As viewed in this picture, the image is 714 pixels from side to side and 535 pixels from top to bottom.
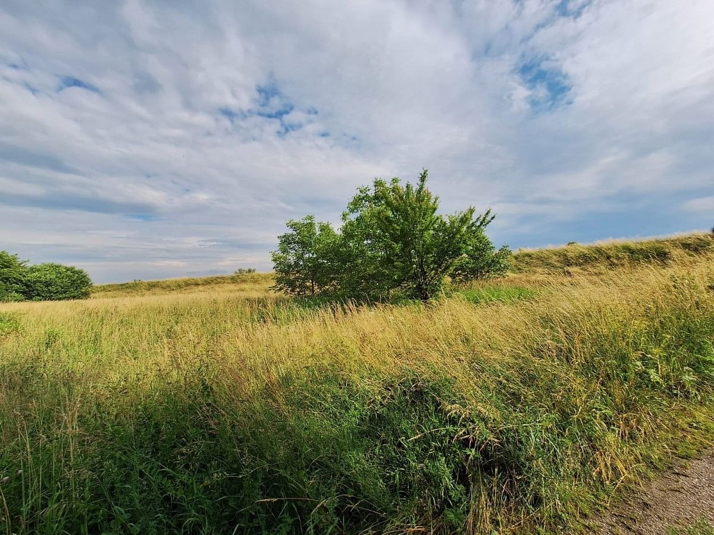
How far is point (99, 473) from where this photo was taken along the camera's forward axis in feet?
8.85

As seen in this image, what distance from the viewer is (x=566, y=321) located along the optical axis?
15.0 feet

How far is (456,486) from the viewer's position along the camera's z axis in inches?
93.4

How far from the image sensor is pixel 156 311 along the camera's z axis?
41.4 feet

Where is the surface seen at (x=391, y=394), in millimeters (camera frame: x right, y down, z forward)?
(367, 1339, 3311)

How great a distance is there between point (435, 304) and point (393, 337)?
2.93 m

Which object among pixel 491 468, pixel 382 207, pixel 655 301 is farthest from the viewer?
pixel 382 207

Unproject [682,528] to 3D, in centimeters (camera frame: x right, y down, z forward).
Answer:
(215, 172, 208)

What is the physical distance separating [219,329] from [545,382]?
8.14 meters

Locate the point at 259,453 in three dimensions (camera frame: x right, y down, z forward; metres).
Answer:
(-0.88, 1.69, 2.84)

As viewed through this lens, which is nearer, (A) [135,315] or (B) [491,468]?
(B) [491,468]

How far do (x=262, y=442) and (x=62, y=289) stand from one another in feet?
122

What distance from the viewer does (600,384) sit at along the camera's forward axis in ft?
11.2

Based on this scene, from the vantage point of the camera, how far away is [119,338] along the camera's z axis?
8266 millimetres

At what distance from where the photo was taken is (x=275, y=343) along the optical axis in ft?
17.7

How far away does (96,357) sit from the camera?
639 cm

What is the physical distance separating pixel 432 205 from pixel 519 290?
153 inches

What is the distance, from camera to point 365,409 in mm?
3135

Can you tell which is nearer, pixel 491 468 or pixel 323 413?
pixel 491 468

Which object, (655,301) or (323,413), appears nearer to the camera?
(323,413)

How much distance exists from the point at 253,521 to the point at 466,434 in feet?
6.05

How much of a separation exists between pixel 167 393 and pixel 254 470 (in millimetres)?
2021

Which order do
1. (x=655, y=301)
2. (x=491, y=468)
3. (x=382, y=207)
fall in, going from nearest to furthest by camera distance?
(x=491, y=468) < (x=655, y=301) < (x=382, y=207)
